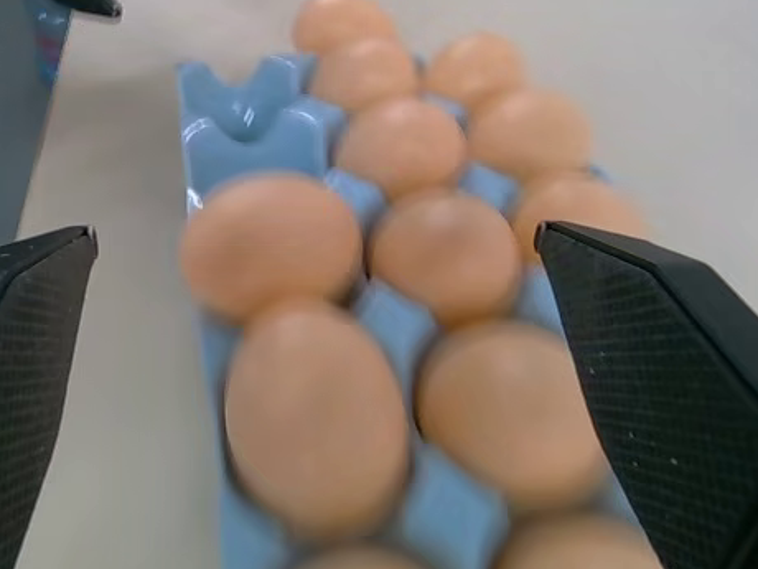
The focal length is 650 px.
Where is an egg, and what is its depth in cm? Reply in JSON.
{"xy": [317, 427], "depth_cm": 13.7}
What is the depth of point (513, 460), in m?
0.142
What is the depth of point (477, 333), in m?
0.162
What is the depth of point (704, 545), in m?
0.065
